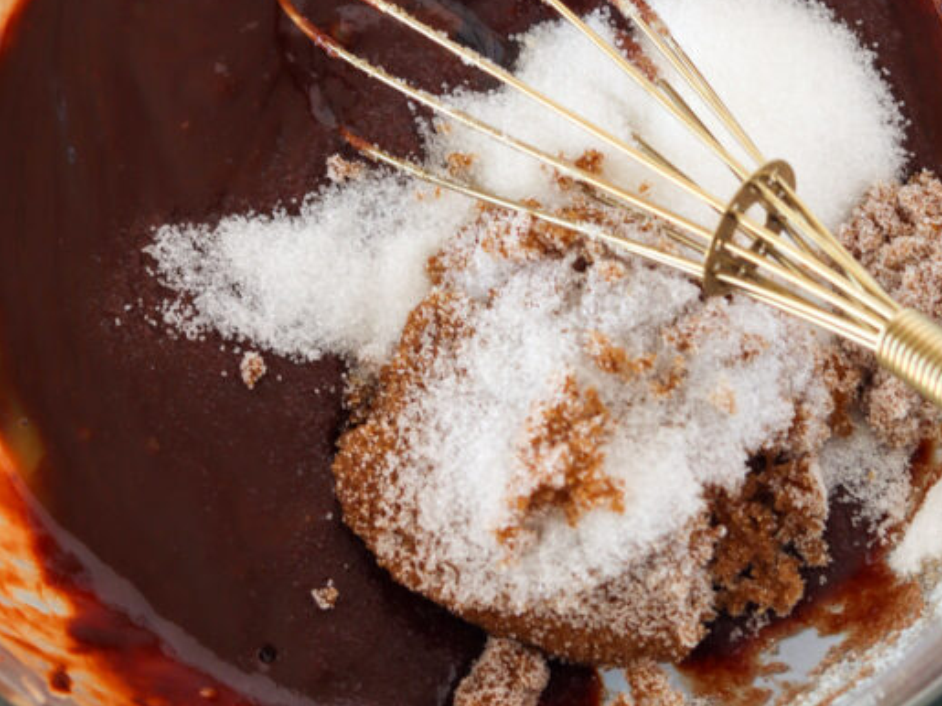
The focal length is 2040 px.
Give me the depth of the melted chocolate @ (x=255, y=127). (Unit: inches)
12.8
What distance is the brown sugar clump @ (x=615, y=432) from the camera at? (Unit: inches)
11.5
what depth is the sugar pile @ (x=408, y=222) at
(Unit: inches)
12.6
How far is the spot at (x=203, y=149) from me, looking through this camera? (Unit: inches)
12.7
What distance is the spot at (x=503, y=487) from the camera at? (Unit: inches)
11.4
